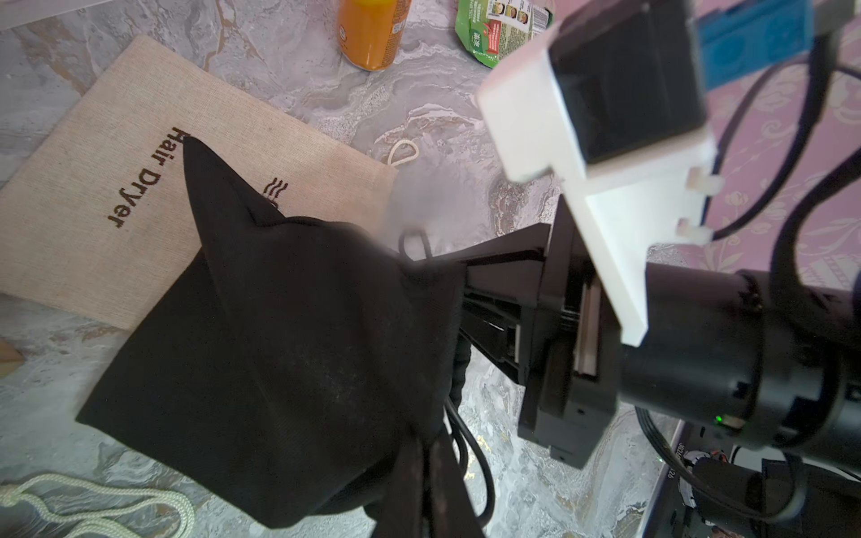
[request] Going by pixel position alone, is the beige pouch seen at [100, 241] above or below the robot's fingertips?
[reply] above
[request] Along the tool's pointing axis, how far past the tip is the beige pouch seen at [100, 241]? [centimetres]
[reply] about 14.4cm
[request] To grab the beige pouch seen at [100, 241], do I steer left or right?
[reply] left
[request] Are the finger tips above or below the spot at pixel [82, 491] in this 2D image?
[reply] above
